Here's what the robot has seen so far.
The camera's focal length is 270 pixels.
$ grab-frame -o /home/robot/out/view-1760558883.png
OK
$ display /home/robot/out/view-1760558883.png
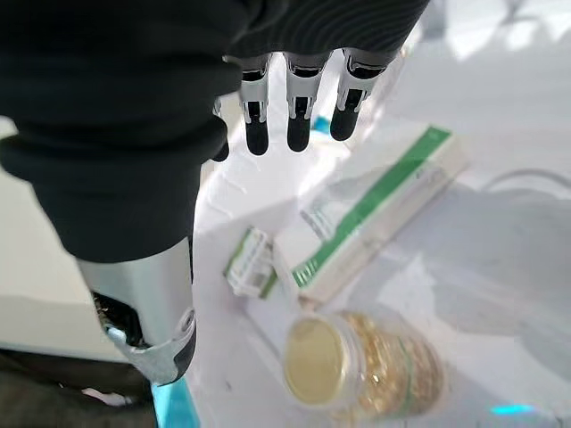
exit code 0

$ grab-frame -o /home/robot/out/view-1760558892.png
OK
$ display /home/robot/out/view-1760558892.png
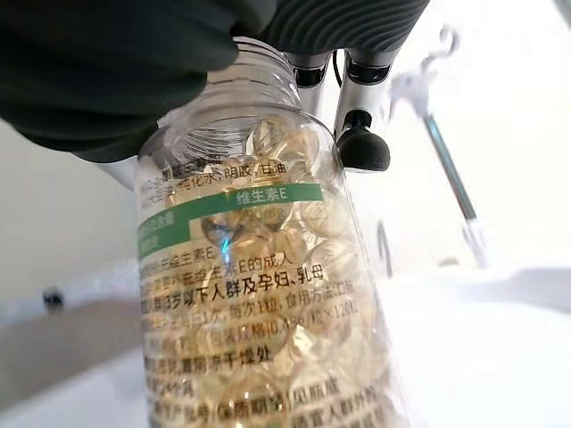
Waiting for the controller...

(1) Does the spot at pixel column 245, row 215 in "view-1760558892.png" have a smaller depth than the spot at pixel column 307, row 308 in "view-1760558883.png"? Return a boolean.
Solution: true
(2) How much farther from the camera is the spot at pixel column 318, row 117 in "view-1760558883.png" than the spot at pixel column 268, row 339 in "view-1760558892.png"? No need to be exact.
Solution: 269 millimeters
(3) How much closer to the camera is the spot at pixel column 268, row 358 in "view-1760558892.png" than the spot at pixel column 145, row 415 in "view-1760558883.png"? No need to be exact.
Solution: 567 millimeters
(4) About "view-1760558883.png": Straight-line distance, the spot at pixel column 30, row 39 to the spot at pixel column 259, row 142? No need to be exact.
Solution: 123 millimeters
